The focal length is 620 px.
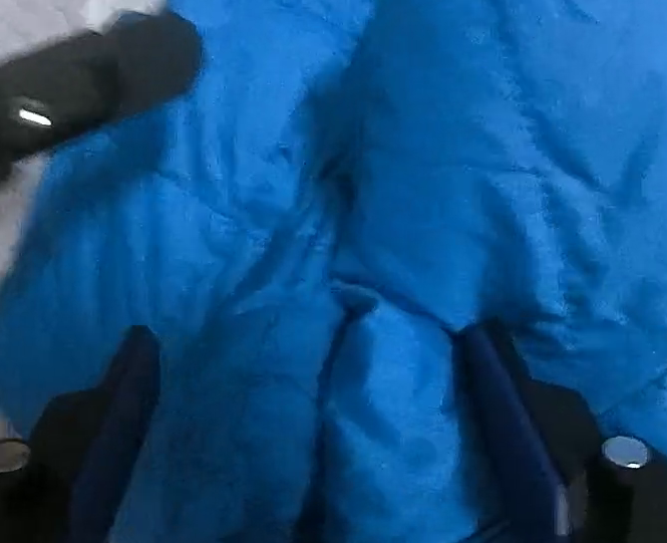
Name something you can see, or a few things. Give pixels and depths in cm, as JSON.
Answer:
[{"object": "jacket", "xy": [661, 144], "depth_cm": 11.3}]

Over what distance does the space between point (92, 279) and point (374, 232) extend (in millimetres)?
84

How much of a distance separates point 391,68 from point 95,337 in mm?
109

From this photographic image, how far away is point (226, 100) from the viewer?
16.0 centimetres

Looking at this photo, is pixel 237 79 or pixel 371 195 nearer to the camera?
pixel 371 195

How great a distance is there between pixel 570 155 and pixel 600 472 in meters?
0.067

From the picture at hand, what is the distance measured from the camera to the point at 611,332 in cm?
11.9

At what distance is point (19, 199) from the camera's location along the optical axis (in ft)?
0.850

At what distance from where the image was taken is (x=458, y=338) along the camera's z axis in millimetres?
125

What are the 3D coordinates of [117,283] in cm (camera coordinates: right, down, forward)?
(-6.0, 0.4, 16.4)

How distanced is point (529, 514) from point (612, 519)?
0.049ft

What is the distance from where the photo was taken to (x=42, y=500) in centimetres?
7.3

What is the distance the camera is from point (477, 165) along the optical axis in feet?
0.405

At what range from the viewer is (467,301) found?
0.417ft

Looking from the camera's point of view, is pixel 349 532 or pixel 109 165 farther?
pixel 109 165

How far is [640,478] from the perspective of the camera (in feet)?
0.241

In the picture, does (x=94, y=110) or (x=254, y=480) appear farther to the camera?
(x=254, y=480)

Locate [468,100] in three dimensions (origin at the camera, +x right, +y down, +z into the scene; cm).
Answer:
(2.9, -3.5, 12.4)
